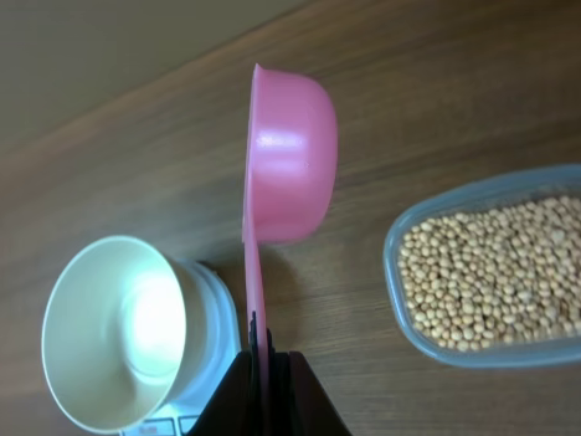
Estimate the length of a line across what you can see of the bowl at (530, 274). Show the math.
Real size ~ 12.3 cm
Endpoints: (515, 173), (544, 365)
Size in pixels = sqrt((544 - 515)**2 + (365 - 173)**2) = 194 px
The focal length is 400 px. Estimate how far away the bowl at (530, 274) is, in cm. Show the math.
Depth = focal length * real size / size in pixels = 400 * 12.3 / 194 = 25.4 cm
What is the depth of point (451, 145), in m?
0.36
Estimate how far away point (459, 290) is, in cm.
27.8
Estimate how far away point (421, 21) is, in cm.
40.0
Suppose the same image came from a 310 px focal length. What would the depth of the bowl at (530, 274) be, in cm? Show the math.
Depth = focal length * real size / size in pixels = 310 * 12.3 / 194 = 19.7 cm
